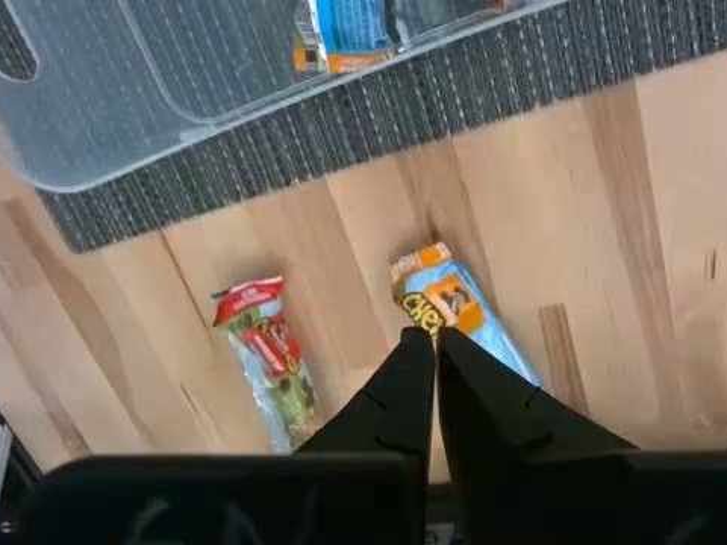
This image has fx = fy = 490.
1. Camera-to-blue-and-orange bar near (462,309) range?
21.8 cm
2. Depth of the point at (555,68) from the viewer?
18.4 cm
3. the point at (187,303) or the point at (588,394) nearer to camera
the point at (588,394)
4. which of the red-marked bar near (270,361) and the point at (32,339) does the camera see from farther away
the point at (32,339)
